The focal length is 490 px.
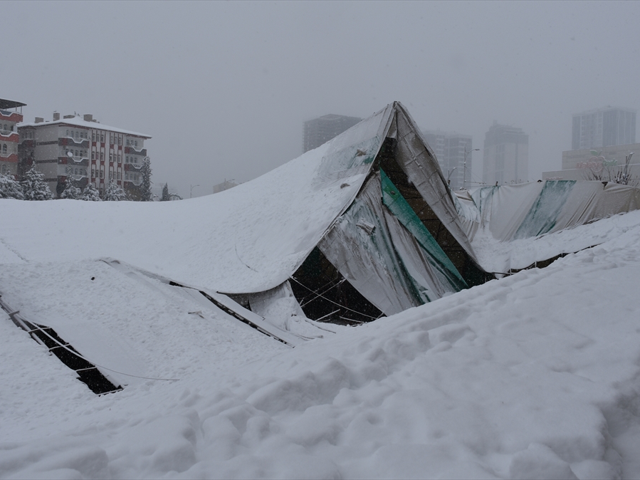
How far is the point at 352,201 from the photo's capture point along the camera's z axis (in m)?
10.0

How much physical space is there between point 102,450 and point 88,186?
4683 centimetres

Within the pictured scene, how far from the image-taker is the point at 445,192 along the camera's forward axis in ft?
37.3

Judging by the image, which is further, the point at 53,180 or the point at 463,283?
the point at 53,180

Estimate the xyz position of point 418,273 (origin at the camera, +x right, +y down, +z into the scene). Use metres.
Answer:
(2.03, 0.68, 10.12)

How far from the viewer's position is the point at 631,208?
12.7 metres

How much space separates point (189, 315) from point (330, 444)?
5473mm

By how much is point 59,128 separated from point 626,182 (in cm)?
5179

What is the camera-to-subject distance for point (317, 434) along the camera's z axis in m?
2.80

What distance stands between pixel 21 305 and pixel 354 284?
5.57 meters

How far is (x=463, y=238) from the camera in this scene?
11215mm

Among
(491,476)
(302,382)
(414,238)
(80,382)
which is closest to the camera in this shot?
(491,476)

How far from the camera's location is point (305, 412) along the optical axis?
3061 mm

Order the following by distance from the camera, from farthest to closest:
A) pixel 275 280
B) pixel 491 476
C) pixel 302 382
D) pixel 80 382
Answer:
1. pixel 275 280
2. pixel 80 382
3. pixel 302 382
4. pixel 491 476

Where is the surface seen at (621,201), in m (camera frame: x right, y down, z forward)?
(7.75, -0.98, 12.82)

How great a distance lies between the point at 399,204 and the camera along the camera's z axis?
1075 centimetres

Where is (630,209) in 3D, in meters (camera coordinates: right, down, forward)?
(7.90, -0.79, 12.72)

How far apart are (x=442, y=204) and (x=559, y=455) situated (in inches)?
356

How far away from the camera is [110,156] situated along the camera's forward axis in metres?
53.8

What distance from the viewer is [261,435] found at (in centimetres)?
282

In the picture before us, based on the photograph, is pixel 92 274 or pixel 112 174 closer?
pixel 92 274

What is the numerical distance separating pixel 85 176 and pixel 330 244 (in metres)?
49.7

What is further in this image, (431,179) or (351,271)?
(431,179)
